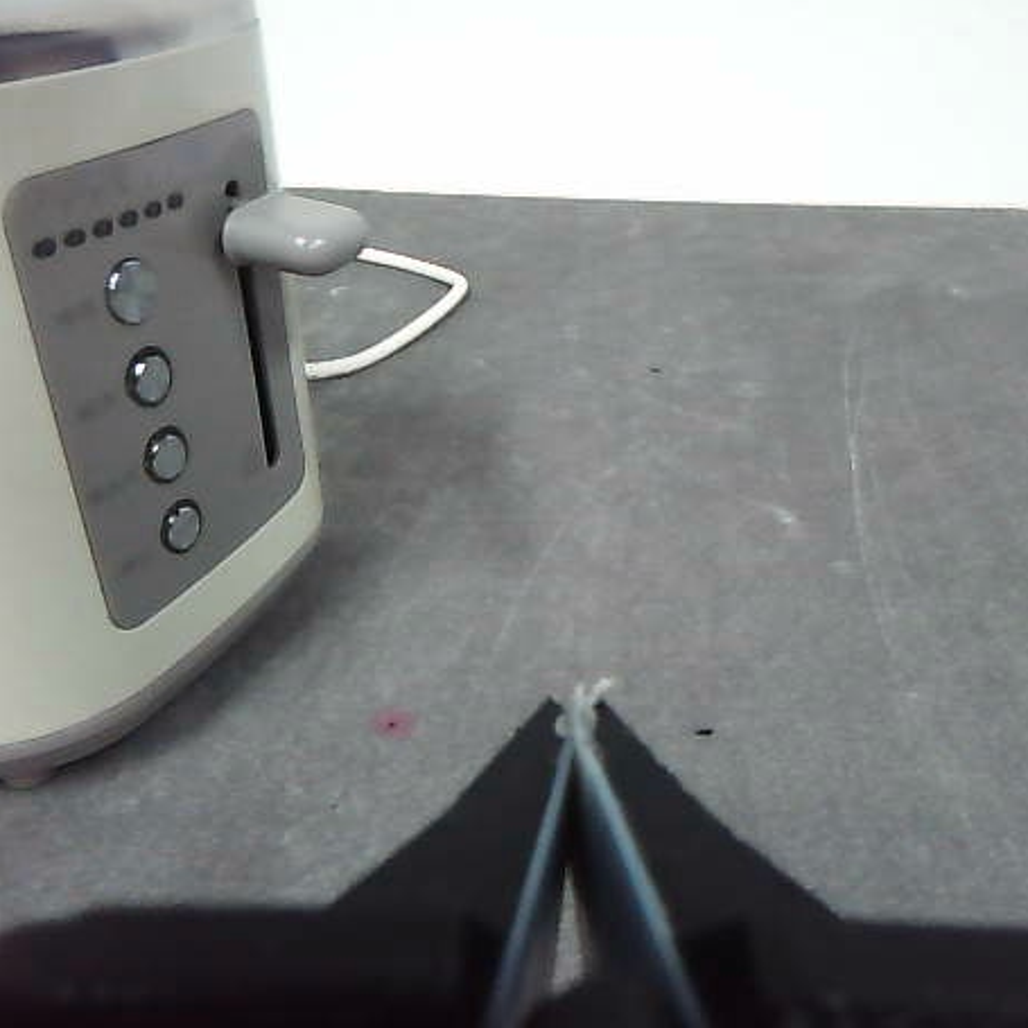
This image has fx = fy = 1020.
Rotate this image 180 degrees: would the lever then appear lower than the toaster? Yes
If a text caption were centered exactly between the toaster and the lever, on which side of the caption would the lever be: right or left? Right
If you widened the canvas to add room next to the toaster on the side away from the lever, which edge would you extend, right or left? Left
